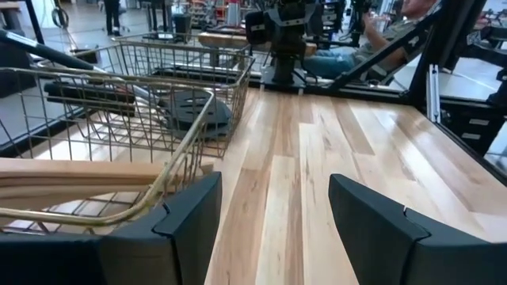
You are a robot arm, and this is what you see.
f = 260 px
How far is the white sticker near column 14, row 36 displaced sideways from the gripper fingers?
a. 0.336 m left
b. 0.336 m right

a

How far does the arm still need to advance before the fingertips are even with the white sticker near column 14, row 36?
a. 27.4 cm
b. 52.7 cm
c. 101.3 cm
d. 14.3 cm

a

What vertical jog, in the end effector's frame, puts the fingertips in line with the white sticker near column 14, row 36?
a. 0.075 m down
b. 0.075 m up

b

